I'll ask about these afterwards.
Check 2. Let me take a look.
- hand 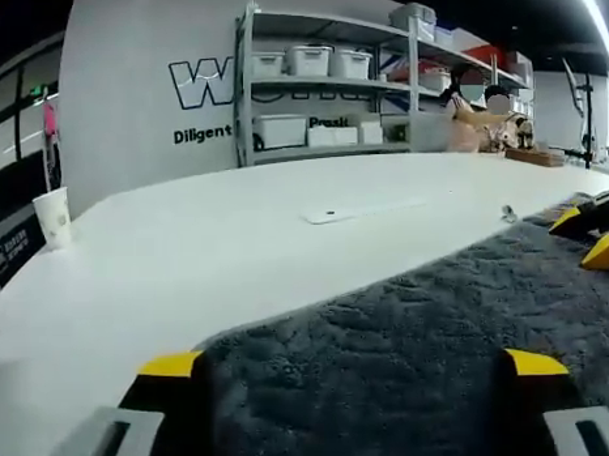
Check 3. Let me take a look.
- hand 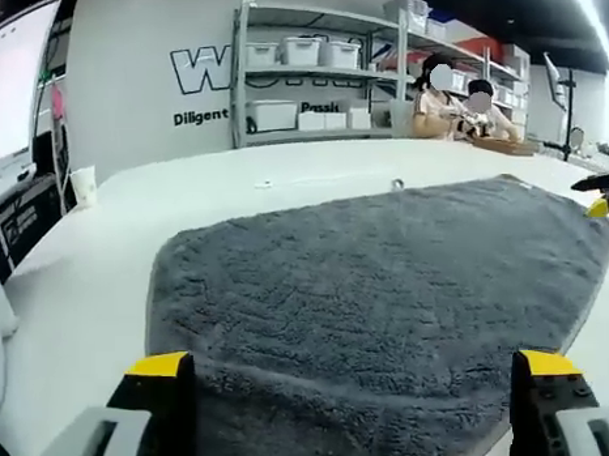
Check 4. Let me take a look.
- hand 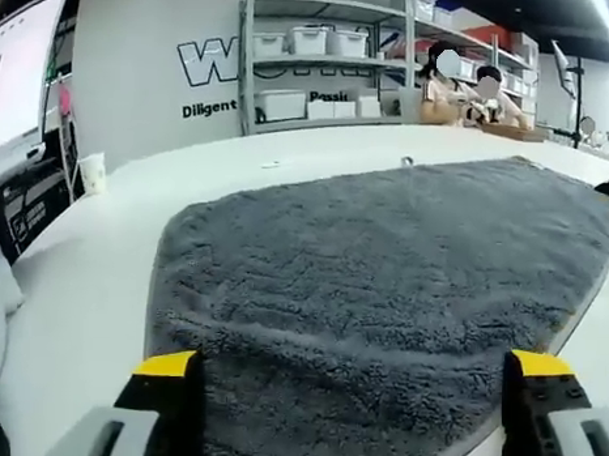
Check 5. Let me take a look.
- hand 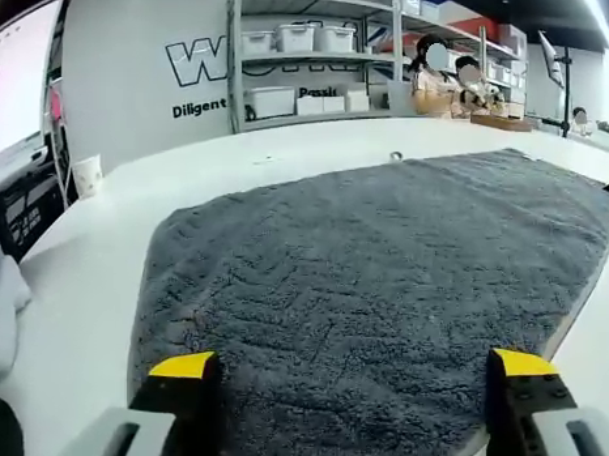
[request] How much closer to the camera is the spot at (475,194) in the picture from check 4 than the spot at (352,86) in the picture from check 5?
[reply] 2.46 metres.
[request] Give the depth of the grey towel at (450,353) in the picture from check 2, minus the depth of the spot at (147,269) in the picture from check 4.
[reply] -0.10 metres.
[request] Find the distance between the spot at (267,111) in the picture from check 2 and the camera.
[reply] 2.42 metres.
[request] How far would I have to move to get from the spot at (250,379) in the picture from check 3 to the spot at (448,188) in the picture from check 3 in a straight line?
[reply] 0.45 metres.
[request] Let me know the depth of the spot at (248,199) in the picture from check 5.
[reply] 0.30 metres.
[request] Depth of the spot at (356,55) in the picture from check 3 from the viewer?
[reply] 2.07 metres.
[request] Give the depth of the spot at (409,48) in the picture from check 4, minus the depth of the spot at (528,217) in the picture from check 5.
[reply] 1.88 metres.
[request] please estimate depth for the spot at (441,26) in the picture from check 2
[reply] 2.85 metres.
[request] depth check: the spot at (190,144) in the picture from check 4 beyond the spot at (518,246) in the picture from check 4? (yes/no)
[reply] Yes.
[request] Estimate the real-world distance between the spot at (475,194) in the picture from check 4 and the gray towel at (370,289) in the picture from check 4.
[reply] 0.23 metres.
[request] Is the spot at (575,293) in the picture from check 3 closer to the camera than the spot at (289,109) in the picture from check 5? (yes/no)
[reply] Yes.
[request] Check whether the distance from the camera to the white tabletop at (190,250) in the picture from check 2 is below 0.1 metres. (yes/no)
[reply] No.
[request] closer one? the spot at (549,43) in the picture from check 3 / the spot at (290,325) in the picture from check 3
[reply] The spot at (290,325) in the picture from check 3.
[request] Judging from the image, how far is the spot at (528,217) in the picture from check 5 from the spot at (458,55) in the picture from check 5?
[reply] 3.53 metres.
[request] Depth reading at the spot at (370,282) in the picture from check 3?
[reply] 0.21 metres.
